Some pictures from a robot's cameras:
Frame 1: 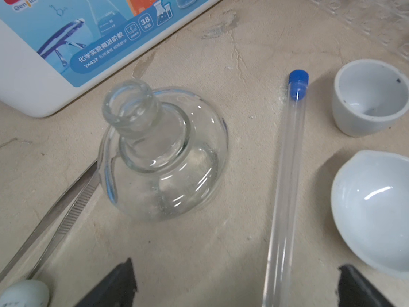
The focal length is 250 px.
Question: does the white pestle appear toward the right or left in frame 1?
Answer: left

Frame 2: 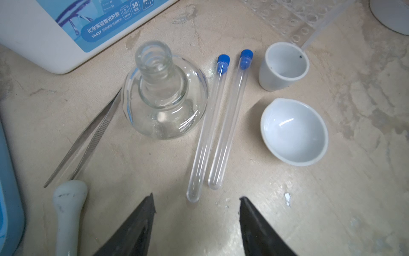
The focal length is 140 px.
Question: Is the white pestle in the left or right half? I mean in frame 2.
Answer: left

